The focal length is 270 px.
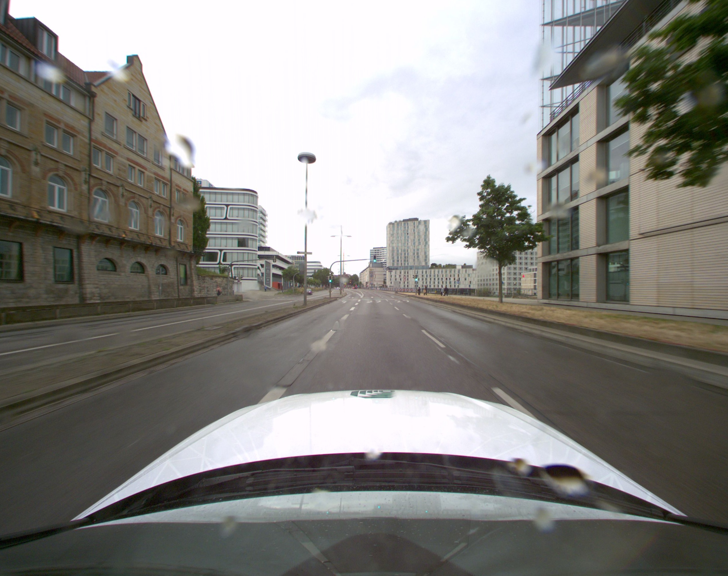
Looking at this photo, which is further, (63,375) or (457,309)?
(457,309)

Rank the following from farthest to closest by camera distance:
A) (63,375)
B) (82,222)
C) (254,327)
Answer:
(82,222) > (254,327) > (63,375)

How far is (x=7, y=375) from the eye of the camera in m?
4.51

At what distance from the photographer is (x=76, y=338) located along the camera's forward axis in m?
9.67

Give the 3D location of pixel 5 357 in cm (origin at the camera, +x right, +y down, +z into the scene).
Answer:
(-911, 176, 683)

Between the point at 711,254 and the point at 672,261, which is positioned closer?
the point at 711,254

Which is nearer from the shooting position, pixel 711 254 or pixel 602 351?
pixel 602 351

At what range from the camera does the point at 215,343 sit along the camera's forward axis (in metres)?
7.97

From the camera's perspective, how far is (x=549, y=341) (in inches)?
298

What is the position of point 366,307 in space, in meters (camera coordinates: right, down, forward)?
(-0.16, 1.65, 21.27)

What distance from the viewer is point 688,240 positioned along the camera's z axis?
12.7 metres

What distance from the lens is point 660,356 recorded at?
4.99 m

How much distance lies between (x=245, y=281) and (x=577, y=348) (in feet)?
221

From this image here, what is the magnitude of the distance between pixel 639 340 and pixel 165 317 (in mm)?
21319

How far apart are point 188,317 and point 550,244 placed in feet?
91.5

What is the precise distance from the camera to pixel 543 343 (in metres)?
7.34

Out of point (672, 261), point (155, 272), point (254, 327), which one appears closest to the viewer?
point (254, 327)

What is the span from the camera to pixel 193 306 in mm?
25565

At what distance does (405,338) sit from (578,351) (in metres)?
4.31

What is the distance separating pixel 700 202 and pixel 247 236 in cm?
6940

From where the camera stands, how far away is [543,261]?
23498 mm

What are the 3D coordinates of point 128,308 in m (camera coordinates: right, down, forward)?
(-16.52, 1.48, 18.73)

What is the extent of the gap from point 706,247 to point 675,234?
1.46 metres
